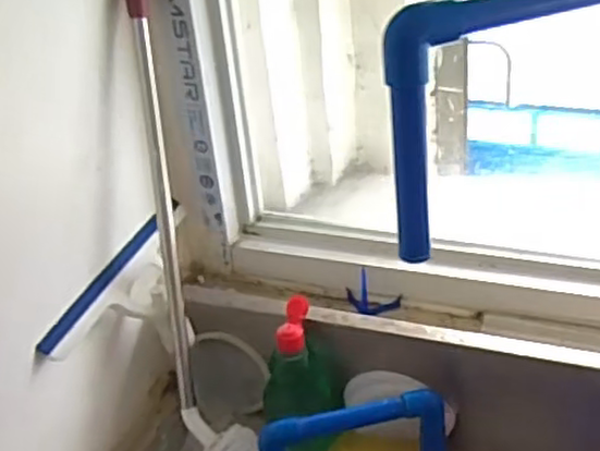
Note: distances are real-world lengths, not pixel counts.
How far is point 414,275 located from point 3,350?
41.5cm

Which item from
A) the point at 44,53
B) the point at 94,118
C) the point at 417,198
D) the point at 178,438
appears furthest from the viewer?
the point at 178,438

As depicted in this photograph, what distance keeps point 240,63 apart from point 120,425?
40.7 centimetres

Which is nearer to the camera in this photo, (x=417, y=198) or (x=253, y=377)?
(x=417, y=198)

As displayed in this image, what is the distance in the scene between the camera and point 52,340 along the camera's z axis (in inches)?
27.11

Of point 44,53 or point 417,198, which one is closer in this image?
point 417,198

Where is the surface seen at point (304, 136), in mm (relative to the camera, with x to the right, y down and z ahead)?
(7, -124, 1035)

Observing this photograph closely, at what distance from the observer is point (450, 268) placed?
809 millimetres

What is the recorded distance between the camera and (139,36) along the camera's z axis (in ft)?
2.398

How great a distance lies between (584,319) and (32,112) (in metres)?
0.558

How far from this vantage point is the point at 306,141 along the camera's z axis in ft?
3.416

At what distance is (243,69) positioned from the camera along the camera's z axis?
2.718 feet

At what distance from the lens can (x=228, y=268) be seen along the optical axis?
2.962ft

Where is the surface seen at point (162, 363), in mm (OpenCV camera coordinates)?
(-152, 154, 867)

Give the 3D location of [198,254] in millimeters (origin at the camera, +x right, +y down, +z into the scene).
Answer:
(-118, 33, 902)

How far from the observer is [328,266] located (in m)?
0.860

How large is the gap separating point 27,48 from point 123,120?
0.460ft

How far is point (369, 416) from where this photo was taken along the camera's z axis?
70.5 centimetres

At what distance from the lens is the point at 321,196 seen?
106.7 cm

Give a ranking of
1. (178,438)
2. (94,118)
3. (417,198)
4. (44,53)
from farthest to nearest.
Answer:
1. (178,438)
2. (94,118)
3. (44,53)
4. (417,198)

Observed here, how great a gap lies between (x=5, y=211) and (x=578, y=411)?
0.577 m

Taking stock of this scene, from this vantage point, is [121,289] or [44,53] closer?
[44,53]

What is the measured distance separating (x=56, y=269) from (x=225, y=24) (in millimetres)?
299
